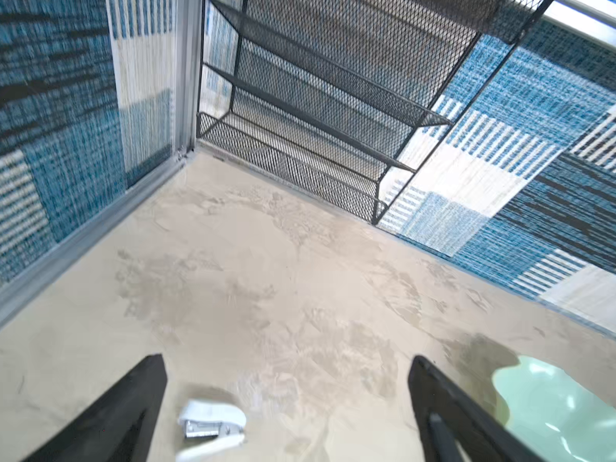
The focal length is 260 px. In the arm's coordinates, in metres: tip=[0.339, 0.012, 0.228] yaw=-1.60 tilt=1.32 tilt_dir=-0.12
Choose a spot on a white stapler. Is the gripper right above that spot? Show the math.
White stapler: at (211, 424)
Where the gripper would land: below the picture
Gap right in the picture ≈ -0.003 m
Gap up in the picture ≈ 0.025 m
Picture right, in the arm's axes = (cos(yaw), sin(yaw)) = (cos(-1.60), sin(-1.60)) = (-0.029, -1.000)
Picture up, in the arm's axes = (-sin(yaw), cos(yaw)) = (1.000, -0.029)
Move = gap right × picture right + gap up × picture up = -0.003 × (-0.029, -1.000) + 0.025 × (1.000, -0.029) = (0.025, 0.002) m
Goal = tip + move = (0.339, 0.012) + (0.025, 0.002) = (0.364, 0.014) m
Distance to move = √(0.025² + 0.002²) = 0.025 m
Lined up (within 0.02 m)? 0.025 ≥ 0.02, so no
